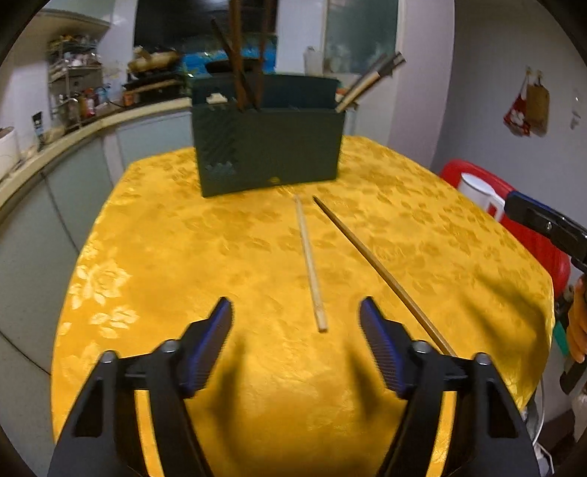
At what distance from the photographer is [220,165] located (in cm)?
27.4

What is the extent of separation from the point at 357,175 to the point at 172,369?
1.267 ft

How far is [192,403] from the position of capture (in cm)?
10.5

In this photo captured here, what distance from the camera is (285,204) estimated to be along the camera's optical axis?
287 millimetres

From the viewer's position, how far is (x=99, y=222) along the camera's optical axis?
24.3 cm

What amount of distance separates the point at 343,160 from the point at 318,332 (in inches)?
14.61

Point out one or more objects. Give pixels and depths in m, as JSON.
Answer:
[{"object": "table", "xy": [145, 257], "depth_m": 0.200}]

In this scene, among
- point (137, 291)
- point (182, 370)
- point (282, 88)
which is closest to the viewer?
point (182, 370)

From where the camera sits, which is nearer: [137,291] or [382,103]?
[137,291]

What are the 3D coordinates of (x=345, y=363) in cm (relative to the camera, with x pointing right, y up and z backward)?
(3.5, -8.4, -13.5)

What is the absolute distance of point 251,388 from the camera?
119mm

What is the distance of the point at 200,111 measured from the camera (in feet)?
0.72

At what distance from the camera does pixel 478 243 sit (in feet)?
0.82

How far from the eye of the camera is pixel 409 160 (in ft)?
1.62

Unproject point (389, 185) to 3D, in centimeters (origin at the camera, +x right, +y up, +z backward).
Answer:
(16.3, 9.1, -36.0)

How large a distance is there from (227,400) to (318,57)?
1564 mm

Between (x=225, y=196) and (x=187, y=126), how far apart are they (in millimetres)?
736

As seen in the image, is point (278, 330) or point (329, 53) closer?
point (278, 330)
